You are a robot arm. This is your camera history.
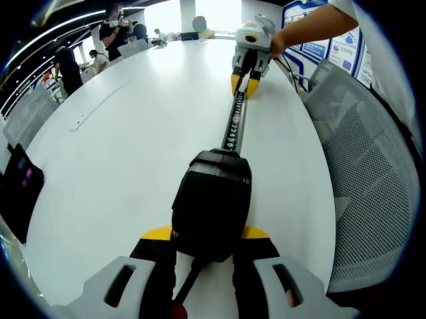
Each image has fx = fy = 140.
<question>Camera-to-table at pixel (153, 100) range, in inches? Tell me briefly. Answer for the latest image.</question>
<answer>Approximately 11.5 inches.</answer>
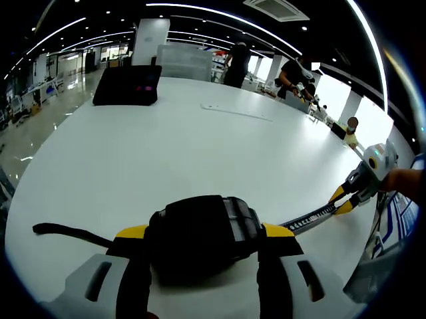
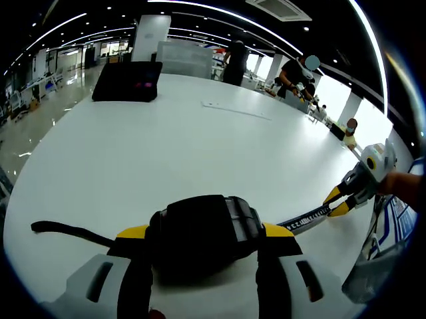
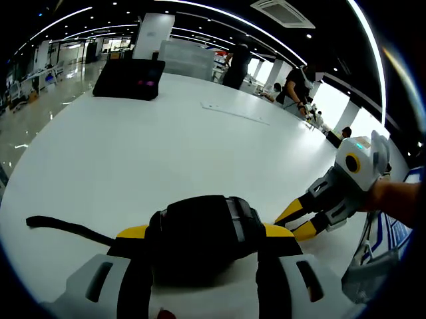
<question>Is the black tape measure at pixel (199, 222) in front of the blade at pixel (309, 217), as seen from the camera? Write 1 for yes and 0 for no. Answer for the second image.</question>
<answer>1</answer>
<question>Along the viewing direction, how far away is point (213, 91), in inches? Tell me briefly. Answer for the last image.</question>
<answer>Roughly 27.2 inches.</answer>
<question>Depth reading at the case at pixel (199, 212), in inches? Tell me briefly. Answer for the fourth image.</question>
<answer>Close to 3.1 inches.</answer>
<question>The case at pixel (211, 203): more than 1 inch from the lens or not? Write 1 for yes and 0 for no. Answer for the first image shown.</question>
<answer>1</answer>
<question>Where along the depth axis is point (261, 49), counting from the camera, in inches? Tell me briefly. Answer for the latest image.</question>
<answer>Around 171.5 inches.</answer>
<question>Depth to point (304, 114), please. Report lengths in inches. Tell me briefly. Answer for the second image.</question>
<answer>Depth: 44.1 inches.</answer>
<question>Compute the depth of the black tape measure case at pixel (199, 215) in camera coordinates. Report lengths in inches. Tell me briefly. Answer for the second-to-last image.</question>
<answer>I'd estimate 3.0 inches.</answer>
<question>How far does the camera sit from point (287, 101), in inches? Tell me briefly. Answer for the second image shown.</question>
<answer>I'd say 48.3 inches.</answer>
